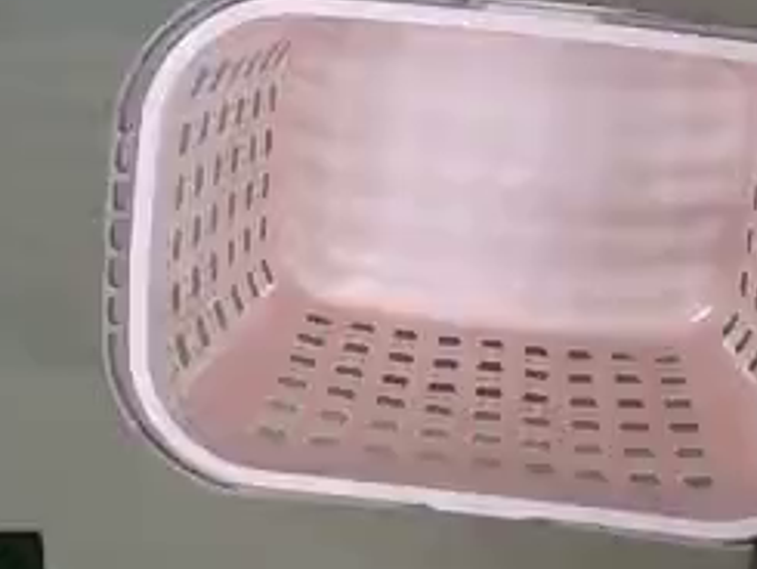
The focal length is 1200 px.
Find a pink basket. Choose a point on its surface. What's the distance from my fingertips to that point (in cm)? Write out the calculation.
Where the fingertips would meet: pixel (405, 555), depth ≈ 15.6 cm
Pink basket: pixel (452, 255), depth ≈ 61.8 cm
Ahead = object depth − fingertip depth = 61.8 − 15.6 = 46.2 cm
Right of the fingertips ≈ 0.0 cm
Down from the fingertips ≈ -0.5 cm
Distance = √(ahead² + right² + down²) = √(46.2² + 0.0² + (-0.5)²) = 46.2 cm
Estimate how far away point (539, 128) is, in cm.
60.3
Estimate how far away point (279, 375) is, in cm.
54.2
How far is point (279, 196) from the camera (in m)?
0.607
